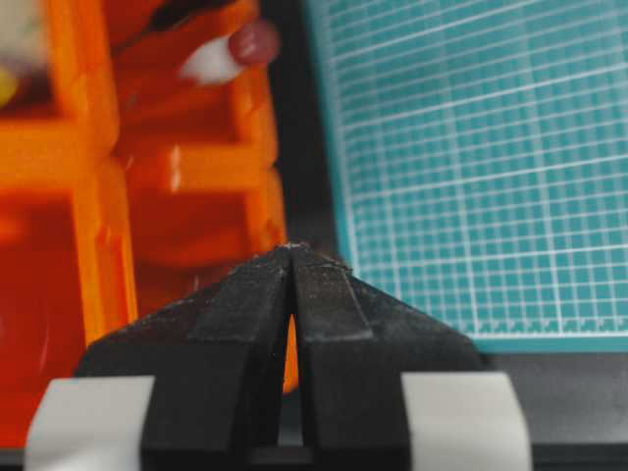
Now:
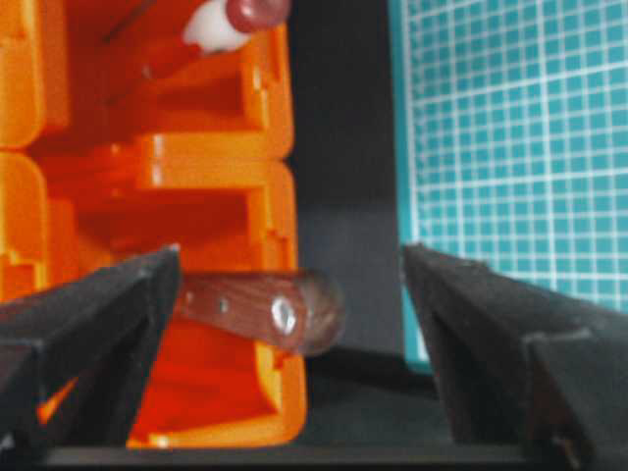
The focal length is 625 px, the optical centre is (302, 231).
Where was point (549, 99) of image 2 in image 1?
[456, 120]
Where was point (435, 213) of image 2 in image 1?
[367, 217]
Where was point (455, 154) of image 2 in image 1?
[382, 168]
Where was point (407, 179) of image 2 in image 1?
[342, 190]
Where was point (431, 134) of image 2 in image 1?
[360, 153]
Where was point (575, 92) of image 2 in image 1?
[476, 114]
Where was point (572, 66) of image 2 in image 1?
[472, 94]
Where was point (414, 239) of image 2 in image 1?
[351, 241]
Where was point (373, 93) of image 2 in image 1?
[307, 120]
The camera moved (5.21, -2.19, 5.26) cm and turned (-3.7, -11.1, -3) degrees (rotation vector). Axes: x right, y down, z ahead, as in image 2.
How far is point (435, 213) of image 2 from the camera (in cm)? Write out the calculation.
Match in image 1: (367, 217)
Lens distortion: small
Without the rotation = (367, 217) rotated by (3.7, 11.1, 3) degrees = (496, 182)
Shift in x = 496 - 435 = 61 px
Pixels from centre = 496 - 302 = 194 px
Depth = (focal length * move right - pixels from centre * move ahead) / shift = (625 * 5.21 - 194 * 5.26) / 61 = (3256.25 - 1020.44) / 61 = 2235.81 / 61 = 36.7 cm
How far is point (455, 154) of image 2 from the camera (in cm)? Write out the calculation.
Match in image 1: (382, 168)
Lens distortion: small
Without the rotation = (382, 168) rotated by (3.7, 11.1, 3) degrees = (516, 131)
Shift in x = 516 - 455 = 61 px
Pixels from centre = 516 - 302 = 214 px
Depth = (focal length * move right - pixels from centre * move ahead) / shift = (625 * 5.21 - 214 * 5.26) / 61 = (3256.25 - 1125.64) / 61 = 2130.61 / 61 = 34.9 cm
